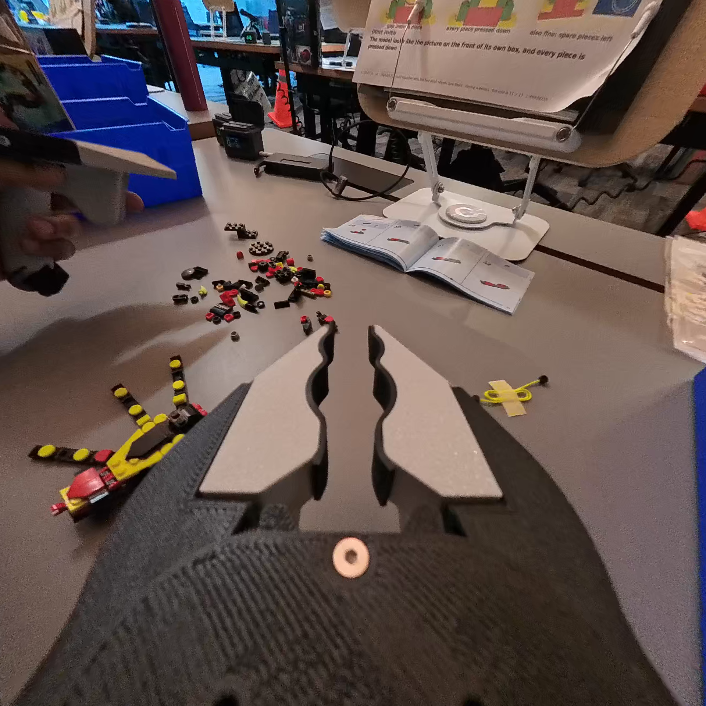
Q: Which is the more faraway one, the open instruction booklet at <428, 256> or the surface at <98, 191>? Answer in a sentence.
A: Given the open instruction booklet at <428, 256> and the surface at <98, 191>, the farther one from the lens is the open instruction booklet at <428, 256>.
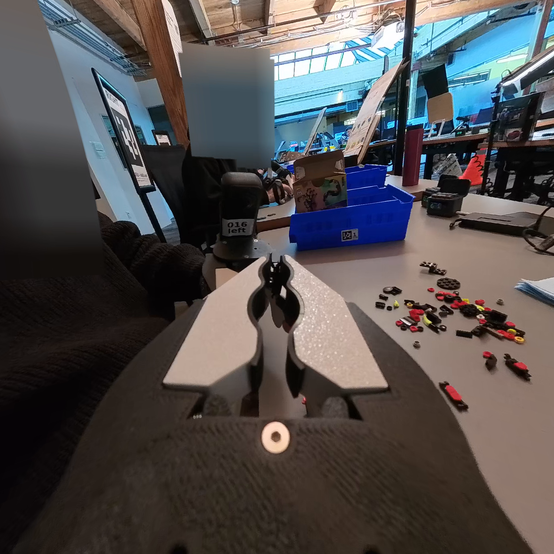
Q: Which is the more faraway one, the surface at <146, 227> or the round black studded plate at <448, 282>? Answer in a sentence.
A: Given the surface at <146, 227> and the round black studded plate at <448, 282>, the farther one from the lens is the surface at <146, 227>.
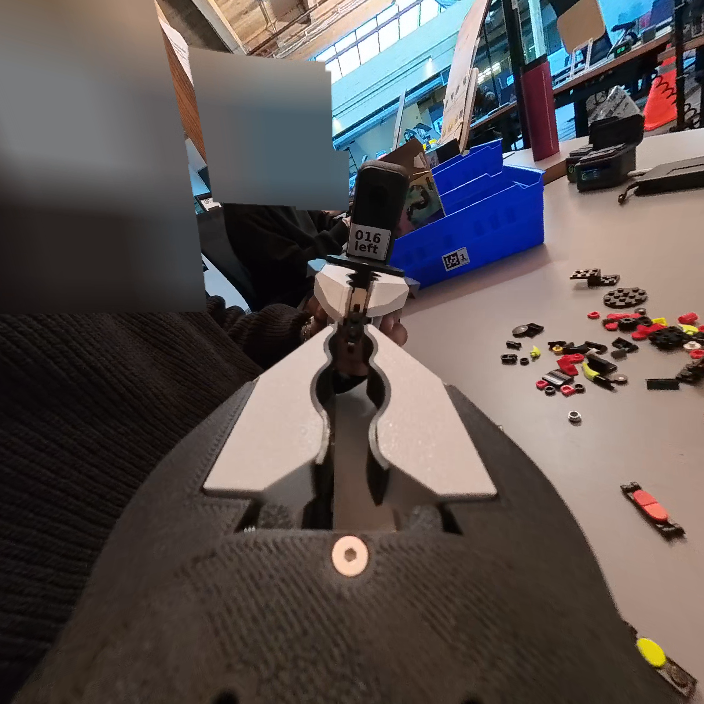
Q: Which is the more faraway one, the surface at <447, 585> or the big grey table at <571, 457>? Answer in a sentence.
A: Given the surface at <447, 585> and the big grey table at <571, 457>, the farther one from the lens is the big grey table at <571, 457>.
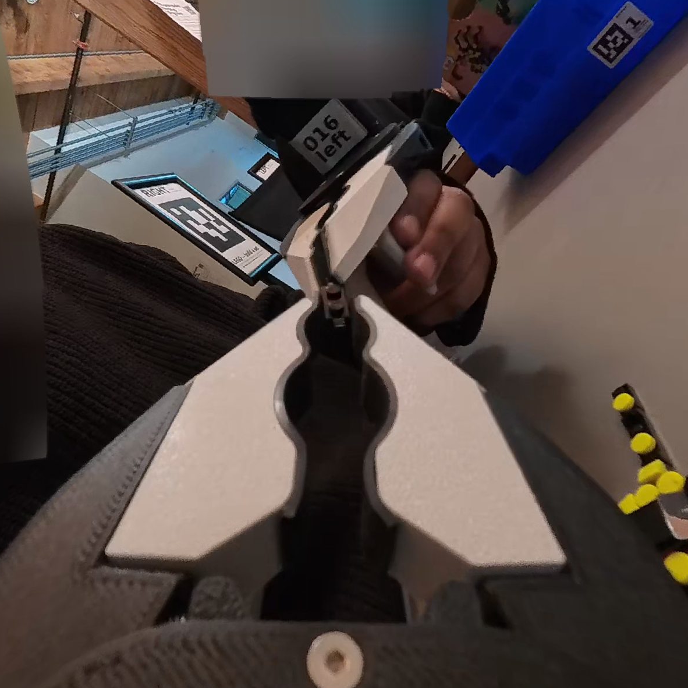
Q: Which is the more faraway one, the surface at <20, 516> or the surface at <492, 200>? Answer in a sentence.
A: Given the surface at <20, 516> and the surface at <492, 200>, the farther one from the lens is the surface at <492, 200>.
